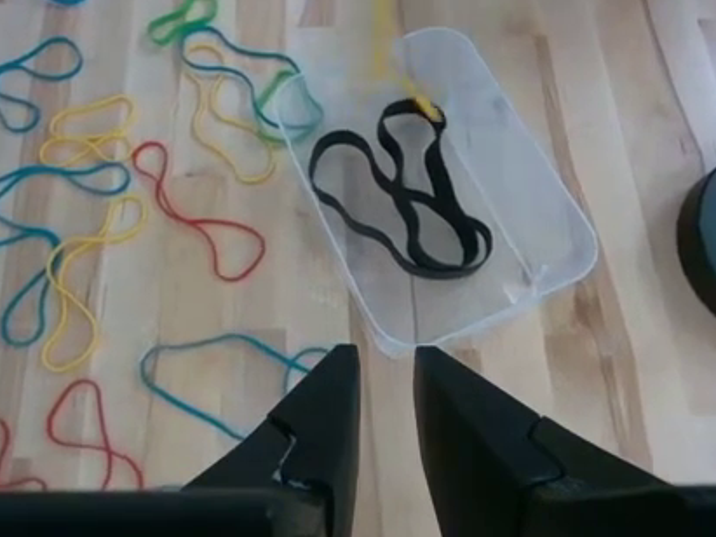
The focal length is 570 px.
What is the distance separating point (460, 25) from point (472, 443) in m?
0.476

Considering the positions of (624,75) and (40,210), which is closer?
(40,210)

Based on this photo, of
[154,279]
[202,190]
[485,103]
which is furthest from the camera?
[485,103]

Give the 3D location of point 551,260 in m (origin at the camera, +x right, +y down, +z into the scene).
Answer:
(0.138, -0.005, 0.408)

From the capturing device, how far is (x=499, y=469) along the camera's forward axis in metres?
0.068

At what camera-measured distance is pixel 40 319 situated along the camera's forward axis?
386 mm

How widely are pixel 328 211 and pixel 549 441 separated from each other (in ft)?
1.170

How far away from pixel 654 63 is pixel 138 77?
424mm

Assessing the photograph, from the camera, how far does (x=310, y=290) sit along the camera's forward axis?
399mm

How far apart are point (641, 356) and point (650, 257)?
7.5 centimetres

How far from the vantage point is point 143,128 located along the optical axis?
0.446 meters

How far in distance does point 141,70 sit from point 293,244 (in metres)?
0.204

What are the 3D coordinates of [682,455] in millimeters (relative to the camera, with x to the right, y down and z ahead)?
(206, 119, 361)

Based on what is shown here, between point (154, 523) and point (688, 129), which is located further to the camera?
point (688, 129)

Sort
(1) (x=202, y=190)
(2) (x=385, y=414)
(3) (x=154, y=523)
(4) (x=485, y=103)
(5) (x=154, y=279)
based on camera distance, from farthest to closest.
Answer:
(4) (x=485, y=103), (1) (x=202, y=190), (5) (x=154, y=279), (2) (x=385, y=414), (3) (x=154, y=523)

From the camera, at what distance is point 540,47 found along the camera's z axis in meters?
0.478

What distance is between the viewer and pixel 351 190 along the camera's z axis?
42.2cm

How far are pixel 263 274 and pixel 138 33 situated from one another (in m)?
0.248

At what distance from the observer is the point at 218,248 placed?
40.9cm

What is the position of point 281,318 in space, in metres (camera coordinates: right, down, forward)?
(-0.053, 0.034, 0.391)

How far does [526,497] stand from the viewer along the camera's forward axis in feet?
0.200

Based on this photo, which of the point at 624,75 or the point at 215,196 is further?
the point at 624,75

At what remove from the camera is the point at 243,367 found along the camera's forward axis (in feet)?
1.242
